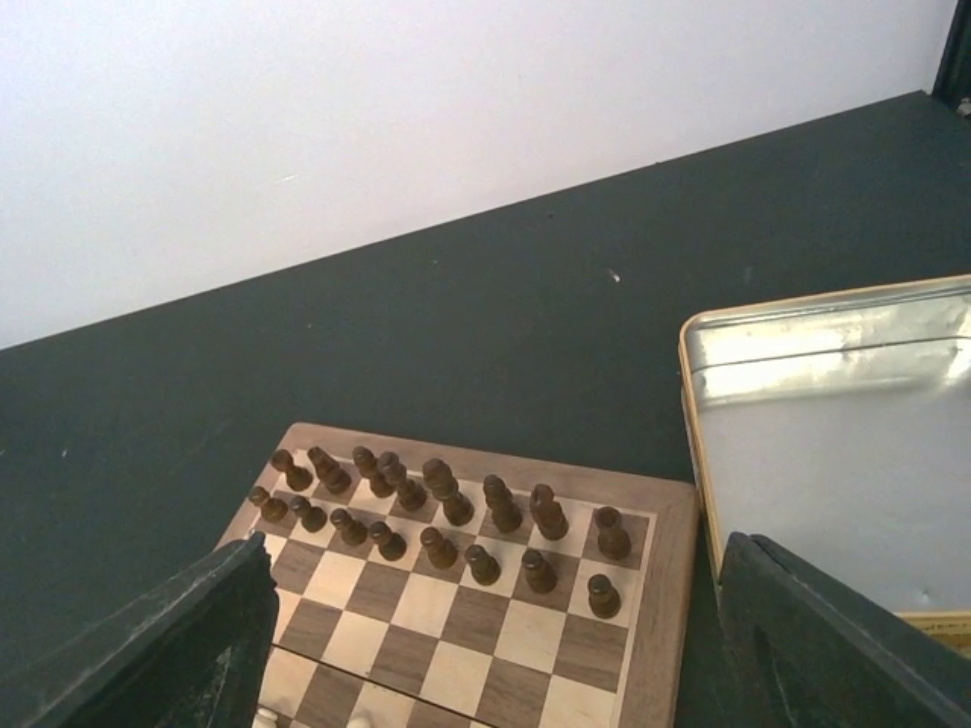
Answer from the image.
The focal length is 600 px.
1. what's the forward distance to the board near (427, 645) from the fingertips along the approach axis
Around 5.5 in.
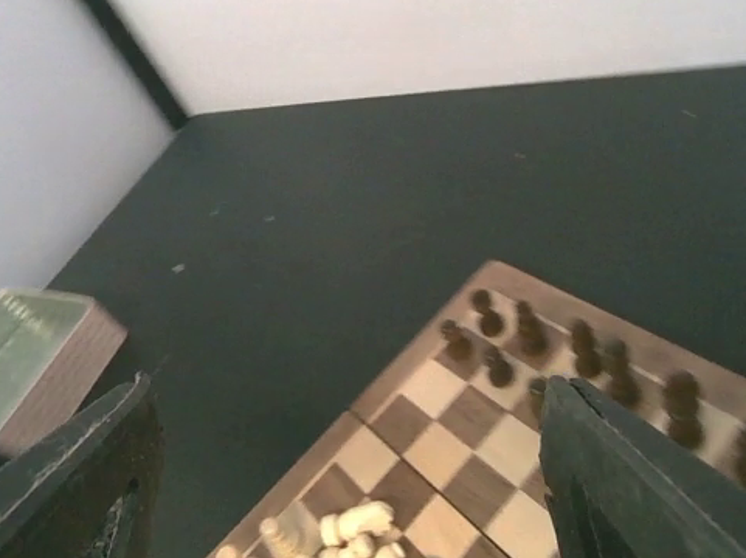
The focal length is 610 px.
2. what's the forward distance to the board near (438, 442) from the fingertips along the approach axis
Around 7.0 in.
